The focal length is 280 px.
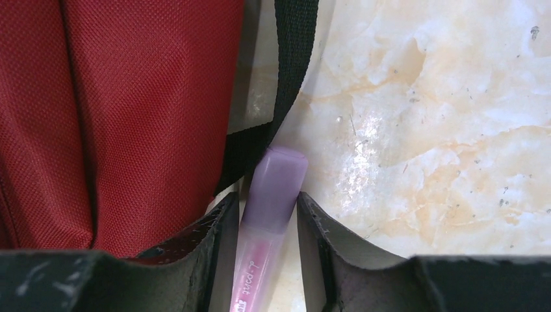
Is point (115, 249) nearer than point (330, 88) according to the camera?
Yes

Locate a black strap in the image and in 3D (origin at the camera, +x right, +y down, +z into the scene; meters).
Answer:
(292, 58), at (0.007, -0.040, 0.113)

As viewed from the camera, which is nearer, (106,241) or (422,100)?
(106,241)

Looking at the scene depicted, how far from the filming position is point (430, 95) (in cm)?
13.7

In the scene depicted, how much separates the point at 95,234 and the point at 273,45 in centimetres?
11.4

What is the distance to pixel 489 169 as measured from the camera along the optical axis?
5.62 inches

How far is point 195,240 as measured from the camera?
83 mm

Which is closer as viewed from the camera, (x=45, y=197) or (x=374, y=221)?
(x=45, y=197)

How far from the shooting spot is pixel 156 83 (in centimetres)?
9.9

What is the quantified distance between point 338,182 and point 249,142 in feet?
0.169

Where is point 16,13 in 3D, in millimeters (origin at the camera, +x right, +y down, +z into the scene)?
(-76, -42, 82)

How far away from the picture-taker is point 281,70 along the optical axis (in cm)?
11.4

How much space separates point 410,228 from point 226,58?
12.8 centimetres

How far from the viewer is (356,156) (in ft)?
0.476

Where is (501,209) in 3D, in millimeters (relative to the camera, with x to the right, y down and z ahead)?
(119, 27, 147)

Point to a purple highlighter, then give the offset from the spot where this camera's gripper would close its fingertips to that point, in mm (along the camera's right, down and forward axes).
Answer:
(275,184), offset (4, -8, -18)

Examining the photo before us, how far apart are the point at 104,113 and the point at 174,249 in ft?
0.199

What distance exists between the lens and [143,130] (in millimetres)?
102

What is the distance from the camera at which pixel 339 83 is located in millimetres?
138
